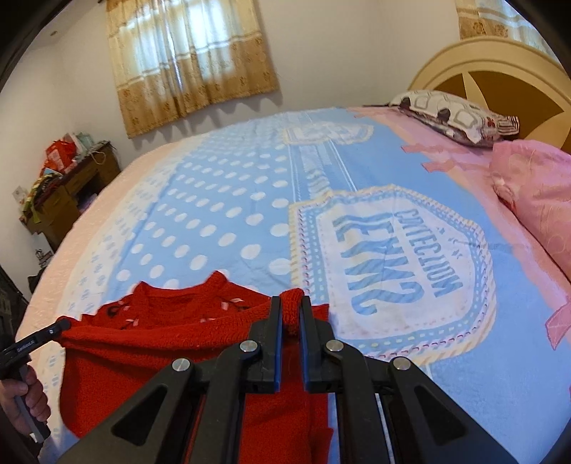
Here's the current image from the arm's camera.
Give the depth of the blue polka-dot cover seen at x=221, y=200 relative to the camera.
44.7 cm
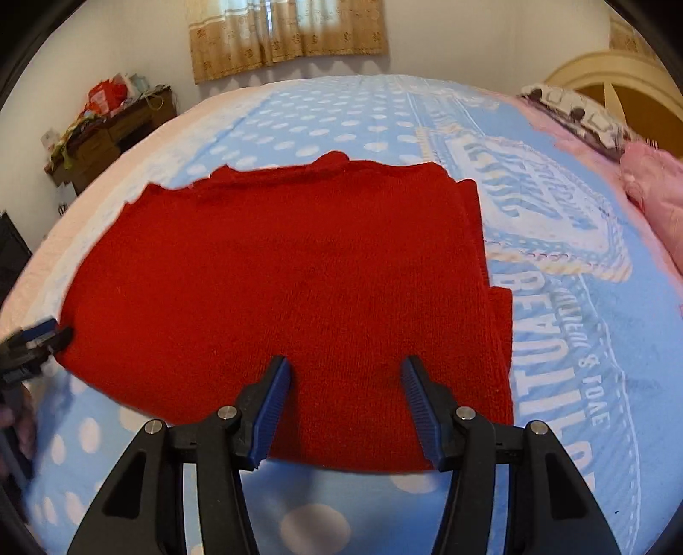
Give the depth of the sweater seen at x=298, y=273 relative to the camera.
15.1 cm
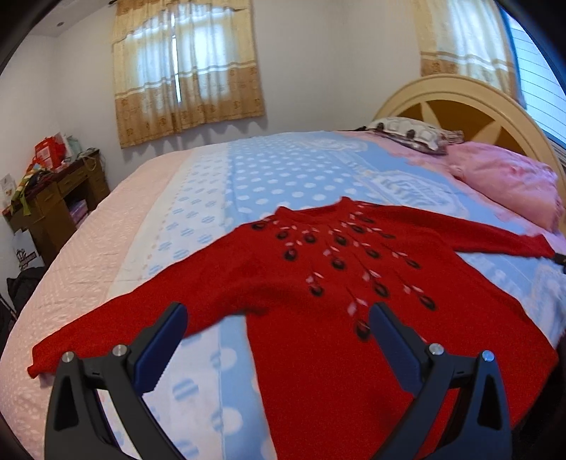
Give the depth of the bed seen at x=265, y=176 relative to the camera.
64.6 cm
